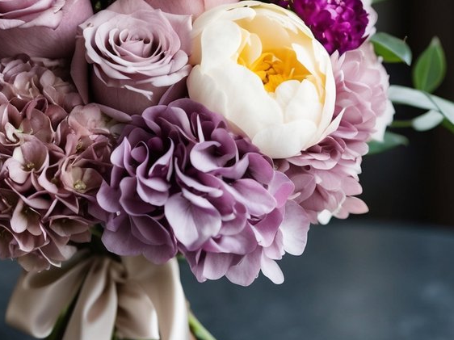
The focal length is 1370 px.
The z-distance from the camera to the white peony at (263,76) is 66 cm.
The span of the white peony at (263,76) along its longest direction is 8 cm.
